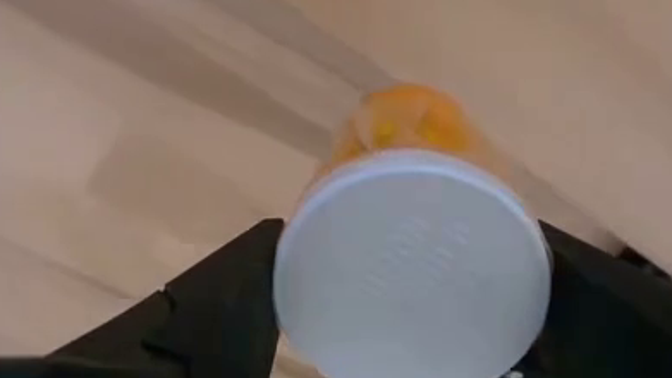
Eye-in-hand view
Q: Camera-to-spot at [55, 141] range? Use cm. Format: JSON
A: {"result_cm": 26.7}
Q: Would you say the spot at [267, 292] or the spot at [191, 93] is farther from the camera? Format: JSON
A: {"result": "spot at [191, 93]"}
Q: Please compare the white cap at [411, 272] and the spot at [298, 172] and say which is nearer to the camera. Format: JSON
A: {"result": "white cap at [411, 272]"}
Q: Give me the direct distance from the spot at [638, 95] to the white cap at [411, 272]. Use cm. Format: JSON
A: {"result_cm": 18.5}
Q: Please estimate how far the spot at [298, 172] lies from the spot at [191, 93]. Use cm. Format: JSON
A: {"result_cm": 6.5}
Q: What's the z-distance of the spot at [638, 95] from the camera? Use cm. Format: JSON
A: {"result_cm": 22.5}
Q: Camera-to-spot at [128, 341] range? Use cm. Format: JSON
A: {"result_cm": 6.3}
